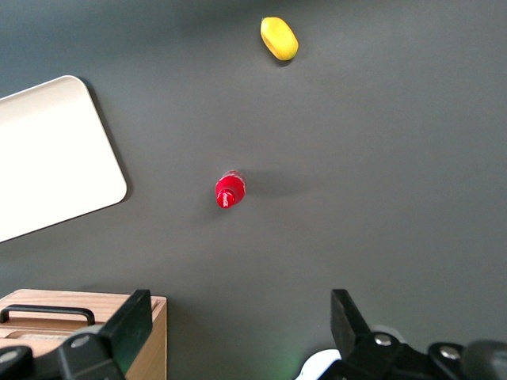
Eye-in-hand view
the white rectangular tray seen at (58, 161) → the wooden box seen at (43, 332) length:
0.322 m
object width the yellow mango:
0.053 m
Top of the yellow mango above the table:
0.031 m
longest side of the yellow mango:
0.084 m
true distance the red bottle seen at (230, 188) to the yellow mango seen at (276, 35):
0.297 m
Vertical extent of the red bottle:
0.150 m
